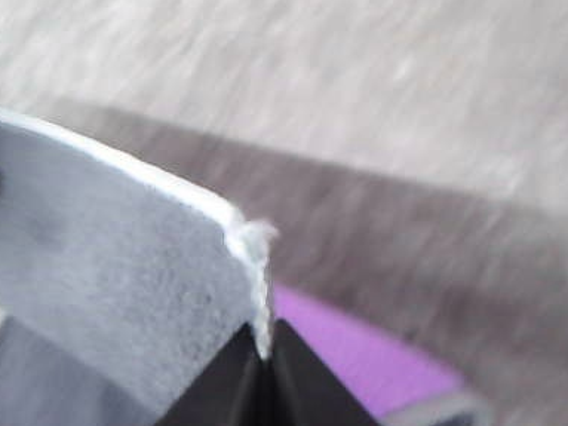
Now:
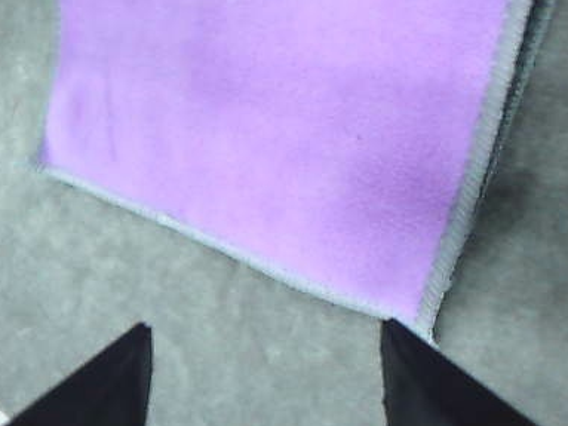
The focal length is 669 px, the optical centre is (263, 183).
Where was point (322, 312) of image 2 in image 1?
out of view
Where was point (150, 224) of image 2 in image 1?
out of view
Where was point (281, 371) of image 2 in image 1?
out of view
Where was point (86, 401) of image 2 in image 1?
on the gripper
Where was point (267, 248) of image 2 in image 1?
out of view
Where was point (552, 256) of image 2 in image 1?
out of view
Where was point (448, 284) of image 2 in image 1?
out of view
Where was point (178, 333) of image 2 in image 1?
out of view
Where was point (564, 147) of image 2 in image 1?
out of view
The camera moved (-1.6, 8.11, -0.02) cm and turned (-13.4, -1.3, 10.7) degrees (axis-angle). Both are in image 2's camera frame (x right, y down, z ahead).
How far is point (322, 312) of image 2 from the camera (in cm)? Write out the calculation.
Same point in image 1: out of view, so can't triangulate
Depth by eye ≈ 23.0 cm
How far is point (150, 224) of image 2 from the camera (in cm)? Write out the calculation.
Same point in image 1: out of view, so can't triangulate
Depth by eye ≈ 29.1 cm
